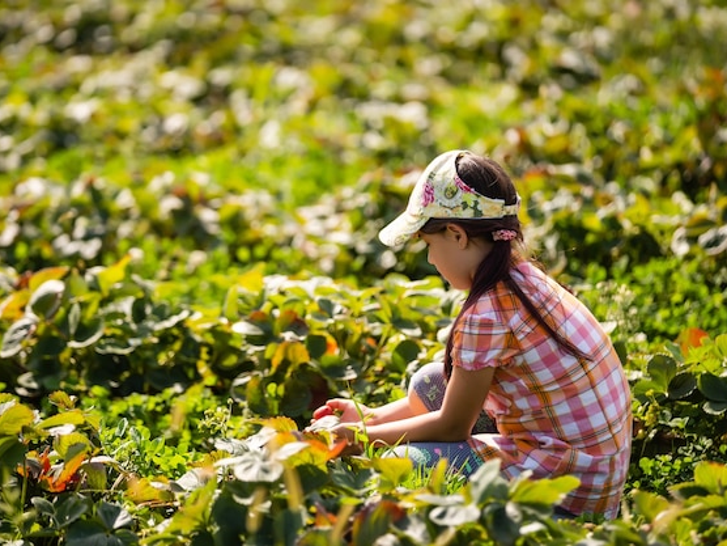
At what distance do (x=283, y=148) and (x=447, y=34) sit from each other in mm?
3609

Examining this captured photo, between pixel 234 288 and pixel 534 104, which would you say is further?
pixel 534 104

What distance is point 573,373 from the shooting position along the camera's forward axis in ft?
15.7

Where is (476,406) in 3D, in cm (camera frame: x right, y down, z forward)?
(28, 32, 483)

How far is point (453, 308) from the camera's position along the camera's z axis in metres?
6.96

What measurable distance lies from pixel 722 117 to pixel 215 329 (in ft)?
14.0

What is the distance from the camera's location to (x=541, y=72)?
13349mm

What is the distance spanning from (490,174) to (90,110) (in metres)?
8.87

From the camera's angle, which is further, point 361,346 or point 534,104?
point 534,104

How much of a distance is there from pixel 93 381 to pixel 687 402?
225cm

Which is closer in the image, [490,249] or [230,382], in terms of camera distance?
[490,249]

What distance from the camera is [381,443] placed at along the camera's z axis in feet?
17.0

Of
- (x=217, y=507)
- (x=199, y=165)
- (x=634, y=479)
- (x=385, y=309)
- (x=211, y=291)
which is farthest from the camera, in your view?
(x=199, y=165)

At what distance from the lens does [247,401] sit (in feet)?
20.8

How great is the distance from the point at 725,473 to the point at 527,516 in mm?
549

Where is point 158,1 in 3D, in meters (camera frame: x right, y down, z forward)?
(-1.86, -2.45, 17.98)

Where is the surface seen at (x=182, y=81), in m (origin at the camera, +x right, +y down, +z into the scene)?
(-1.32, -1.39, 14.42)

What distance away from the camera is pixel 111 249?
938 cm

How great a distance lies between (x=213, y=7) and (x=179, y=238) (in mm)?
7879

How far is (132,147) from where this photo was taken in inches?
501

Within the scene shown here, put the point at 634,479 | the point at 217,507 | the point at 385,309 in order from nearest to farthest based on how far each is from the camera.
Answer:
the point at 217,507
the point at 634,479
the point at 385,309

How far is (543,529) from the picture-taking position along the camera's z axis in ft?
13.3

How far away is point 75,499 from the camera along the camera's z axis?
182 inches
